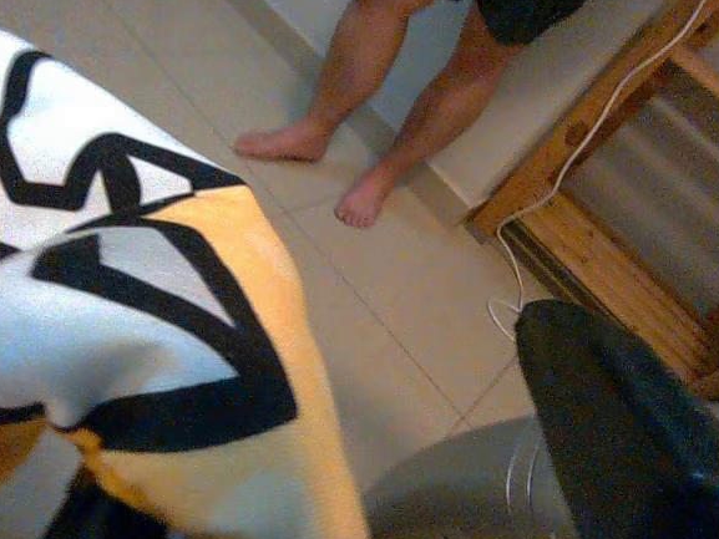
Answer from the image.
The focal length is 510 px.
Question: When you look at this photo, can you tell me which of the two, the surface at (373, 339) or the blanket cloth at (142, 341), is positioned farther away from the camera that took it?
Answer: surface at (373, 339)

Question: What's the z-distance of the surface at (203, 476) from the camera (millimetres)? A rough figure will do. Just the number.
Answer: 63

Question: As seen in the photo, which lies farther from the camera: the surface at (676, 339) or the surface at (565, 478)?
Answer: surface at (676, 339)

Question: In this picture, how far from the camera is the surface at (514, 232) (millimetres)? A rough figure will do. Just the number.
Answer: 1234

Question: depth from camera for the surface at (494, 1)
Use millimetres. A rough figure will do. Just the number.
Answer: 827

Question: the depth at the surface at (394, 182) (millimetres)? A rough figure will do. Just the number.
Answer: 1122

